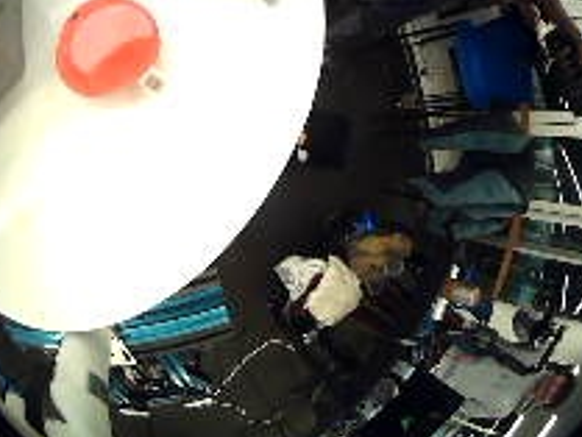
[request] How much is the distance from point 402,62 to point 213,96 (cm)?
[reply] 209.3
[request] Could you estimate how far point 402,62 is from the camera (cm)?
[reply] 142.8
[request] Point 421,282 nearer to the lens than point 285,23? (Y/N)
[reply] N
